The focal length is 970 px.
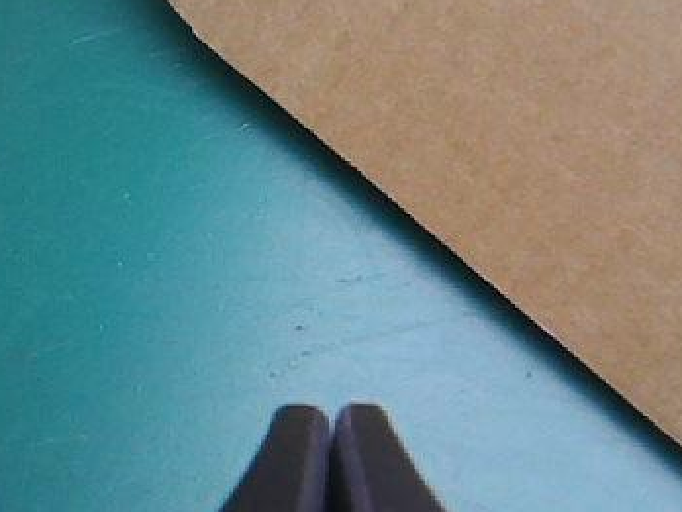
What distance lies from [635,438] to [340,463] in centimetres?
18.4

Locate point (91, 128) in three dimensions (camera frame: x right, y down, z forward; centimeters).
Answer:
(-8.2, -4.2, 31.3)

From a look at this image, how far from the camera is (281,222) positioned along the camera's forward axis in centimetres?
29.4

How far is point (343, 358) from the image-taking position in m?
0.278

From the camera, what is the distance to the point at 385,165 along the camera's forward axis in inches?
11.14

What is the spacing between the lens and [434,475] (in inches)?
10.41

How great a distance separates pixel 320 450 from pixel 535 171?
15.6 centimetres

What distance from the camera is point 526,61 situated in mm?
232

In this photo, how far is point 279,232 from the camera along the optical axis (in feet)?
0.961

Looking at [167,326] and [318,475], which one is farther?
[167,326]

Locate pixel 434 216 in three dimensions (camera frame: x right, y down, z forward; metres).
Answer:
(0.027, -0.011, 0.279)

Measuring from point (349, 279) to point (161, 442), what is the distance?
2.77 inches

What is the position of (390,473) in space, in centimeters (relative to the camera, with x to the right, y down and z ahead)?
(0.5, 2.2, 10.0)

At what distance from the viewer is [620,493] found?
26.0 cm

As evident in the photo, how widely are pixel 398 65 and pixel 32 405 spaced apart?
0.460ft

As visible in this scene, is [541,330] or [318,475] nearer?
[318,475]

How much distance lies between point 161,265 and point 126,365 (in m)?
0.032

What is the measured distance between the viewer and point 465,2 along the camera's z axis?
0.234 m

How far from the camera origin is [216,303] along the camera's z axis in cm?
28.6

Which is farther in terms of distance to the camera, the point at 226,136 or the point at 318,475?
the point at 226,136
